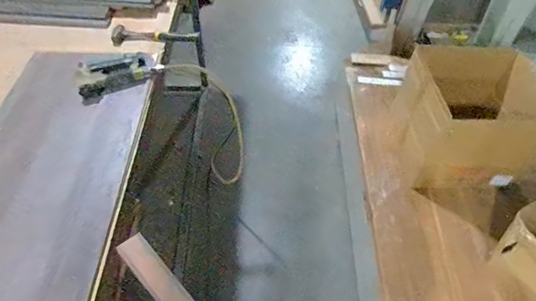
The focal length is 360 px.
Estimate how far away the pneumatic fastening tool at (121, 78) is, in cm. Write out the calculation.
Opposite edges: (77, 92), (154, 59)
Actual size across the view: about 23.4 cm
Apparent size = sqrt((154 - 77)^2 + (92 - 59)^2) = 84 px
Distance from the camera = focal length * actual size / apparent size = 360 * 23.4 / 84 = 100.3 cm
